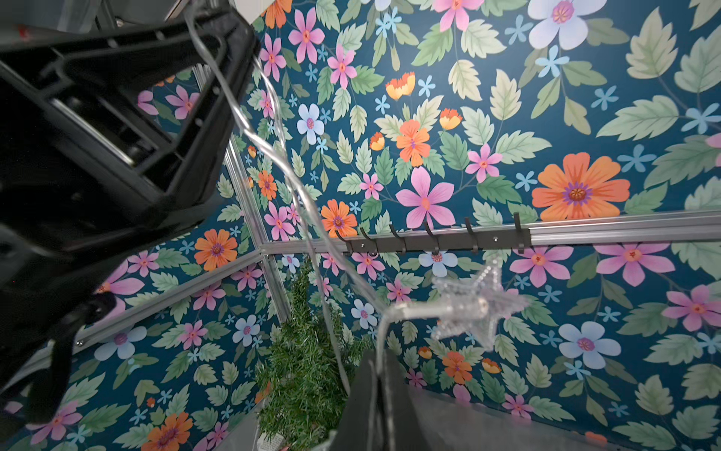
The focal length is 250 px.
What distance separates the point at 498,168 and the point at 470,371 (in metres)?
0.450

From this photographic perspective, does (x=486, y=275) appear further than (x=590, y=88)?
No

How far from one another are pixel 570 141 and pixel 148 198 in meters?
0.468

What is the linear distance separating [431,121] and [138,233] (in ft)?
1.471

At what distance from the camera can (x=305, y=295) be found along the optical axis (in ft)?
1.391

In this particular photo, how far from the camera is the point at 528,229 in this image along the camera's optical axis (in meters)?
0.415

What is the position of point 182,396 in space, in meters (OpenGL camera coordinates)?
(-0.508, -0.441, -0.673)

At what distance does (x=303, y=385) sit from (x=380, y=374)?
0.372m

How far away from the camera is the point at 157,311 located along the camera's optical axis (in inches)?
24.17

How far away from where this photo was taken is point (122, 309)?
0.589 metres

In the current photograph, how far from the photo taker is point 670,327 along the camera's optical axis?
375mm

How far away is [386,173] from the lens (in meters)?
0.549

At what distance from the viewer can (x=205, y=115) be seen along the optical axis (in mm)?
109

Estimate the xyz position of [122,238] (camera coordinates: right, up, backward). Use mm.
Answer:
(-97, -7, -97)

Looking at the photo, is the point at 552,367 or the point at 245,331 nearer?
the point at 552,367

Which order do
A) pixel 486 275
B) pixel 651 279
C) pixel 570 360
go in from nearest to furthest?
pixel 486 275 < pixel 651 279 < pixel 570 360

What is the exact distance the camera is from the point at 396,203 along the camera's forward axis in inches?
21.97
